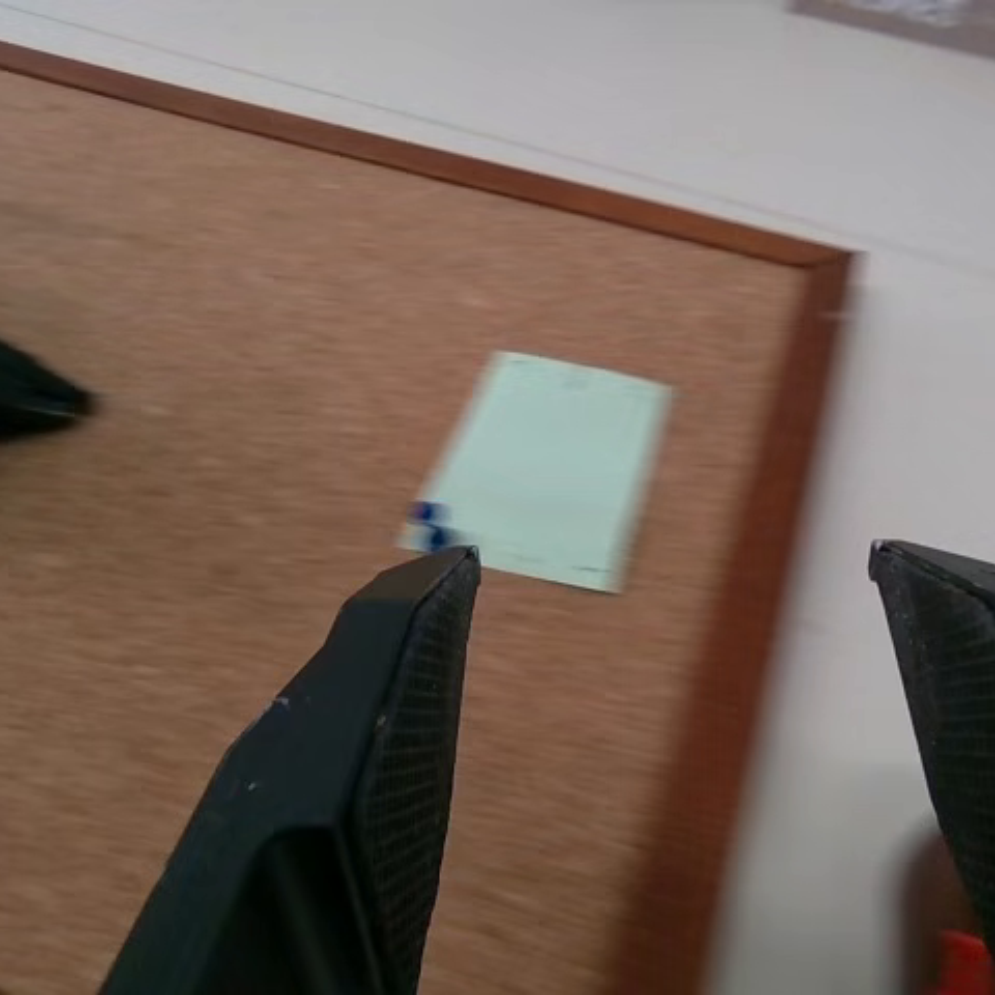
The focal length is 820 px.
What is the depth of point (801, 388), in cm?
23.8
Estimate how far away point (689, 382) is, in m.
0.237
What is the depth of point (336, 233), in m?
0.272
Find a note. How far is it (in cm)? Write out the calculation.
Pixel: (552, 469)
Endpoints: (450, 444), (644, 493)
Span in the image = sqrt((644 - 450)**2 + (493 - 444)**2) = 200 px
Physical span ~ 5.2 cm
Depth = focal length * physical span / span in the image = 820 * 5.2 / 200 = 21.3 cm
